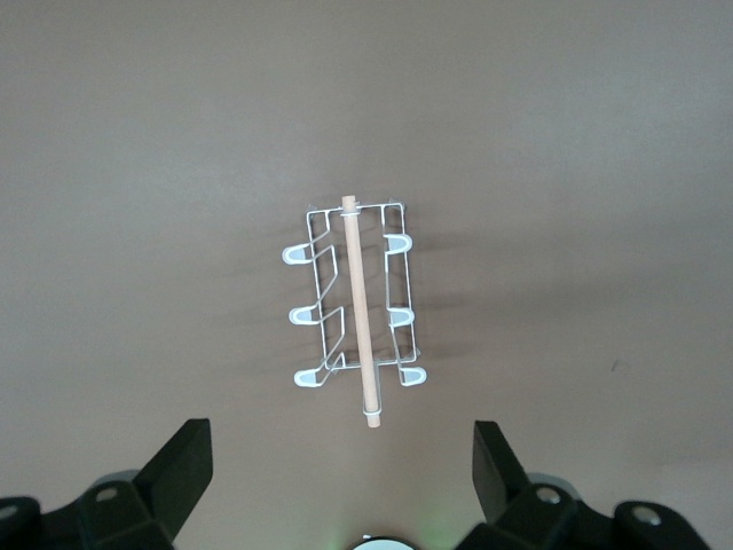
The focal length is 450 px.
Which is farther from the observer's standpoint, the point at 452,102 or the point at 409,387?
the point at 409,387

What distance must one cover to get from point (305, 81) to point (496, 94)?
25.7cm

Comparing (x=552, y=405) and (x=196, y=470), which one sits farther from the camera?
(x=552, y=405)

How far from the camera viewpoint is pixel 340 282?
0.636 meters

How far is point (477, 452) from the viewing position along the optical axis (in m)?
0.151

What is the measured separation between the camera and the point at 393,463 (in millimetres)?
684

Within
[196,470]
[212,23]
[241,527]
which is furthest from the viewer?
[241,527]

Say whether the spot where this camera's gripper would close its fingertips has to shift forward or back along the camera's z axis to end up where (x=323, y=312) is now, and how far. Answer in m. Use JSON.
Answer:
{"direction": "forward", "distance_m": 0.480}

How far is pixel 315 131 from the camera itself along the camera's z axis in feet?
1.974

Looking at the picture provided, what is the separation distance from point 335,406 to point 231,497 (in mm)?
227

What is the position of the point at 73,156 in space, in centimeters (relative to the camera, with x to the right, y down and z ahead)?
(-40.9, -17.1, 60.8)

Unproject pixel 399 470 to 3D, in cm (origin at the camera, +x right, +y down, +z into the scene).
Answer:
(4.5, 29.5, 68.6)

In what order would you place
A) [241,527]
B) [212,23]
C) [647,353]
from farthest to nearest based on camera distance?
[241,527]
[647,353]
[212,23]

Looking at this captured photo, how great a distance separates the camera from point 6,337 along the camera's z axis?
25.62 inches

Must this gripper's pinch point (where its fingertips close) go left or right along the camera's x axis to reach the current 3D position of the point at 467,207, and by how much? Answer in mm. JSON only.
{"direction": "right", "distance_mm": 146}

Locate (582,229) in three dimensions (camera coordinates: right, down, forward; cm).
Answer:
(29.9, -7.1, 62.3)

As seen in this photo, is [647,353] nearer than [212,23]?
No

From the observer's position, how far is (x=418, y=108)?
596 millimetres

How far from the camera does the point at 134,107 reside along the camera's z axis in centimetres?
59.7

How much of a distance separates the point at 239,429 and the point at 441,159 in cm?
49.6

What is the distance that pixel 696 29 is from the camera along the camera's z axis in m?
0.580

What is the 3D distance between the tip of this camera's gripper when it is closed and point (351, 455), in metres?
0.558

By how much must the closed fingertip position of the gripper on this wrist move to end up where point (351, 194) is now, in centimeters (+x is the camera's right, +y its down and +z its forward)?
(-1.6, -18.1, 45.1)

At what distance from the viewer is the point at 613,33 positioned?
22.85 inches

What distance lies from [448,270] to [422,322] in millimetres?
84

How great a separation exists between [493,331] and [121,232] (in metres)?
0.551

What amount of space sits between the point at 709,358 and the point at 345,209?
601 mm
